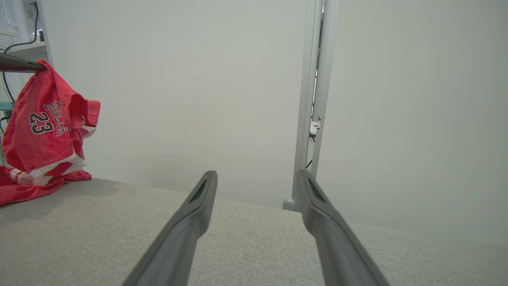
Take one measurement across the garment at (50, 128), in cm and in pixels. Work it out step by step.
True size ≈ 23.4 cm
Endpoints: (42, 195), (57, 72)
Size in pixels = √((57 - 42)² + (195 - 72)²) = 124 px
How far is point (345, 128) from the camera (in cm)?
51.7
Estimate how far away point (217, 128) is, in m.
0.617
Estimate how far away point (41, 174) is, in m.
0.352
